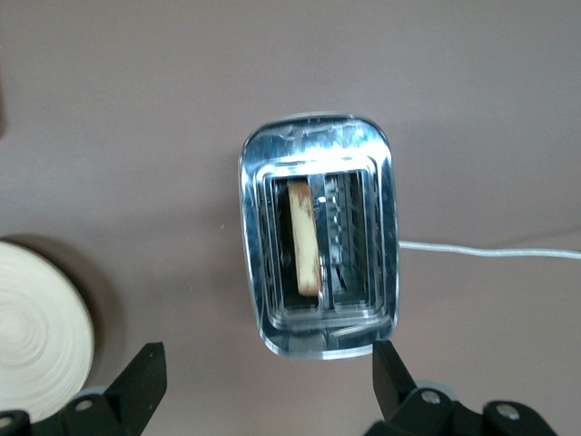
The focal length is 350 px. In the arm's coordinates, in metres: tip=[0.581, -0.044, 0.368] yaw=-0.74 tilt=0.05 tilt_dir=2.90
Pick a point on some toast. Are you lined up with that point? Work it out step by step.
Toast: at (306, 238)
Where the gripper would land: (288, 250)
Offset right in the image ≈ 0.019 m
Offset up in the image ≈ 0.021 m
Image right, in the arm's axes = (cos(yaw), sin(yaw)) = (cos(-0.74), sin(-0.74)) = (0.738, -0.674)
Image up, in the arm's axes = (-sin(yaw), cos(yaw)) = (0.674, 0.738)
Move = offset right · image right + offset up · image up = 0.019 · (0.738, -0.674) + 0.021 · (0.674, 0.738) = (0.028, 0.003) m
New position = tip + move = (0.581, -0.044) + (0.028, 0.003) = (0.609, -0.041) m
Length of the move = √(0.028² + 0.003²) = 0.028 m
Lined up (within 0.02 m)? 0.028 ≥ 0.02, so no
